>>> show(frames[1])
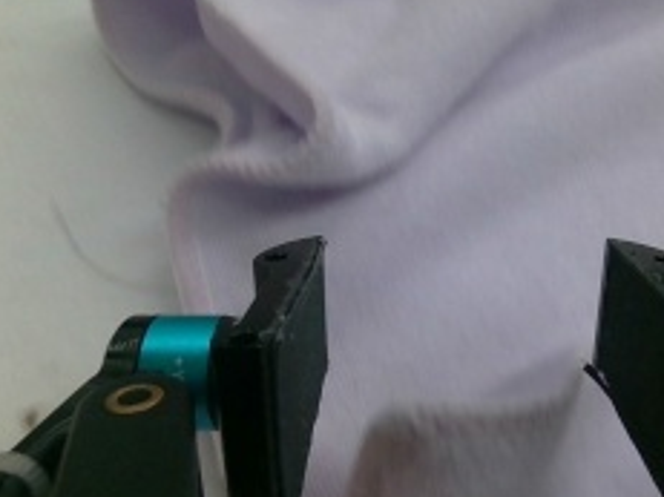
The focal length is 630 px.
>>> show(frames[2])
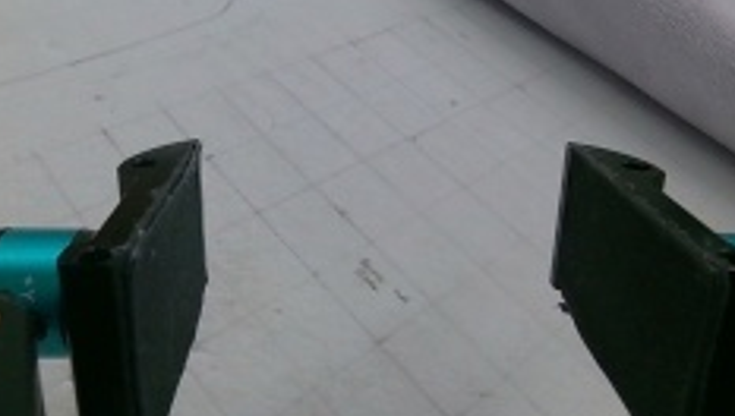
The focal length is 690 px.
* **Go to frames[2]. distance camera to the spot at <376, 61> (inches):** 10
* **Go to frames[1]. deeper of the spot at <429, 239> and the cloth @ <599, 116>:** cloth @ <599, 116>
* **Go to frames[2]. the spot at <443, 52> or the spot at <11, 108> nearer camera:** spot at <11, 108>
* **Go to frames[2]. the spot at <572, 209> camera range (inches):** 4
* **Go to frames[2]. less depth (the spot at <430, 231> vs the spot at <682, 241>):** spot at <682, 241>
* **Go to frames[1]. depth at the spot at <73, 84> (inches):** 7
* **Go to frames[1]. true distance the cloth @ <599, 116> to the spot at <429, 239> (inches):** 3
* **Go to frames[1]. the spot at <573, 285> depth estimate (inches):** 6
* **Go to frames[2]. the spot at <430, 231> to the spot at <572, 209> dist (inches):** 4
